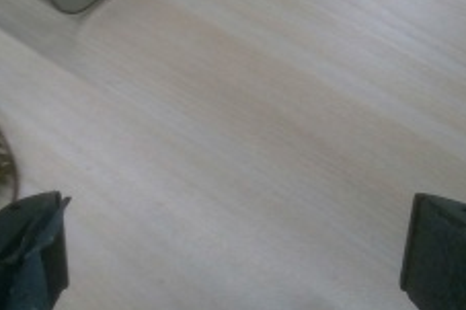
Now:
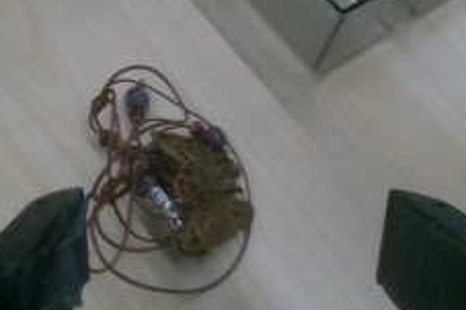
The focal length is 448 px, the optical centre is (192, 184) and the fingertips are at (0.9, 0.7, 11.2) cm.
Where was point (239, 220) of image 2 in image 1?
out of view
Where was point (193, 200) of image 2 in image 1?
out of view
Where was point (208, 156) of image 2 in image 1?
out of view
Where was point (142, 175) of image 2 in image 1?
out of view
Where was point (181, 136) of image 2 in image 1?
out of view
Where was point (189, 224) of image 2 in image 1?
out of view
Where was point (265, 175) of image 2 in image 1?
[32, 126]
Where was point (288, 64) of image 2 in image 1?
[45, 16]
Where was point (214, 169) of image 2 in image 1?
out of view
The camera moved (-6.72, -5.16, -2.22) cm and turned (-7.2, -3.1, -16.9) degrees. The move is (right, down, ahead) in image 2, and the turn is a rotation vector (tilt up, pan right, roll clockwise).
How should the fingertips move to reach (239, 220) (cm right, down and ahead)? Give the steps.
Same point in image 1: out of view, so can't triangulate
Depth by eye: about 16.3 cm
Right of the camera = (x - centre x) * depth / focal length = (239 - 192) * 16.3 / 448 = 1.7 cm
Down from the camera = (y - centre y) * depth / focal length = (220 - 184) * 16.3 / 448 = 1.3 cm
Offset = (right, down, depth) - fingertips = (1.7, 1.3, 16.3) - (0.9, 0.7, 11.2) = (0.8, 0.6, 5.1) cm
Would the fingertips close on that exact spot? no
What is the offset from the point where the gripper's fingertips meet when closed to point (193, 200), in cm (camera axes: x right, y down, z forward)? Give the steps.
Same point in image 1: out of view, so can't triangulate
Depth by eye: about 15.6 cm
Right of the camera = (x - centre x) * depth / focal length = (193 - 192) * 15.6 / 448 = 0.0 cm
Down from the camera = (y - centre y) * depth / focal length = (200 - 184) * 15.6 / 448 = 0.6 cm
Offset = (right, down, depth) - fingertips = (0.0, 0.6, 15.6) - (0.9, 0.7, 11.2) = (-0.9, -0.1, 4.4) cm
Would the fingertips close on that exact spot? no
